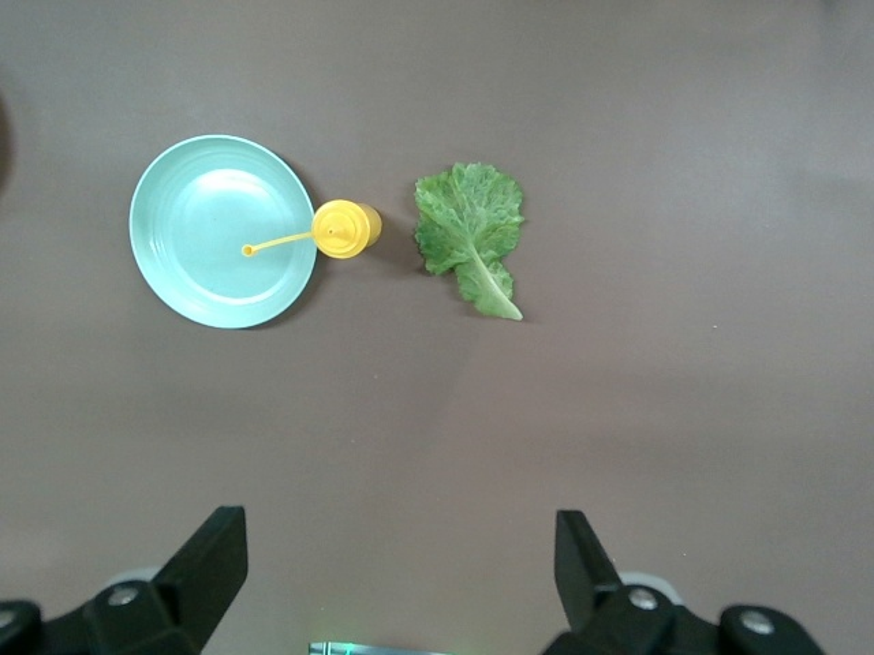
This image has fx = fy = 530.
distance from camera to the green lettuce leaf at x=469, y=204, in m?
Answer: about 0.545 meters
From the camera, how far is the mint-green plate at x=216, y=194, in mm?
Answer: about 558 millimeters
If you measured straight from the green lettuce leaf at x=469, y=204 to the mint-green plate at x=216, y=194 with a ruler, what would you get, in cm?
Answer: about 26.8 centimeters
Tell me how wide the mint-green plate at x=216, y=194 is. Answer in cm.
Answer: about 17.2 centimeters
